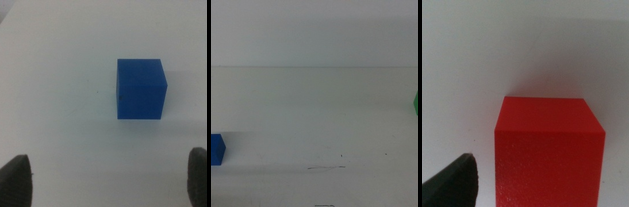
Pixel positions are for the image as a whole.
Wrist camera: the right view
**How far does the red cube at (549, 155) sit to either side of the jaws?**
0.3 cm to the left

